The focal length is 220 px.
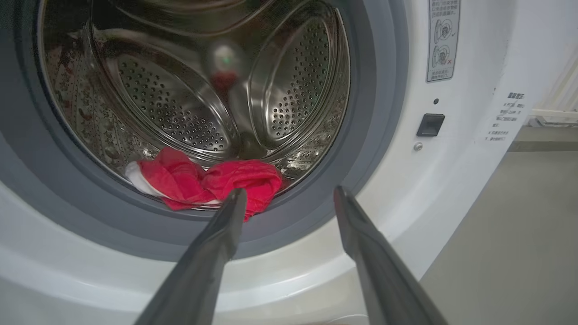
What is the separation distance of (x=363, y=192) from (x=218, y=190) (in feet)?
0.57

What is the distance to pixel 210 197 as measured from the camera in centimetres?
27.9

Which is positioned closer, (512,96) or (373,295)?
(373,295)

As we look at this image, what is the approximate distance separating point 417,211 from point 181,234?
0.26 metres

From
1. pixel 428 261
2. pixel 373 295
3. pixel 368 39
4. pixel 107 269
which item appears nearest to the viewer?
pixel 373 295

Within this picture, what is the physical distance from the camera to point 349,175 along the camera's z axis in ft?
0.70

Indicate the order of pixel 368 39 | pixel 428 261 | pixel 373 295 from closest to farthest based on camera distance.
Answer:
pixel 373 295, pixel 368 39, pixel 428 261

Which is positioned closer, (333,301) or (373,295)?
(373,295)

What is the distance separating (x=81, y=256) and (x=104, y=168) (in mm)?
94

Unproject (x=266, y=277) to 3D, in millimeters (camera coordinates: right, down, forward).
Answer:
(-28, 153, 281)

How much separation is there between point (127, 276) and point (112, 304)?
39mm

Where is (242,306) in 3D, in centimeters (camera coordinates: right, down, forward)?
(-5.8, 19.1, 27.9)

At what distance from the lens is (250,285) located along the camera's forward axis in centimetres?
28.2

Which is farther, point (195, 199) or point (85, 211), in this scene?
point (195, 199)

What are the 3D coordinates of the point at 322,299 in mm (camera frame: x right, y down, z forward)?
(48, 198, 307)

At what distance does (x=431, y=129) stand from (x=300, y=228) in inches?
6.40

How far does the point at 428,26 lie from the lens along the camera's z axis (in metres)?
0.15

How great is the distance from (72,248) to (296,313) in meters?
0.28

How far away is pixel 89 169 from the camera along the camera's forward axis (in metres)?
0.23

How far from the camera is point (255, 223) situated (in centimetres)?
26.0

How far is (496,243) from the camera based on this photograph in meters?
0.65

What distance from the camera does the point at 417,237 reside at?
26.2 centimetres

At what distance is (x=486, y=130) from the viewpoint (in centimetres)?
19.1
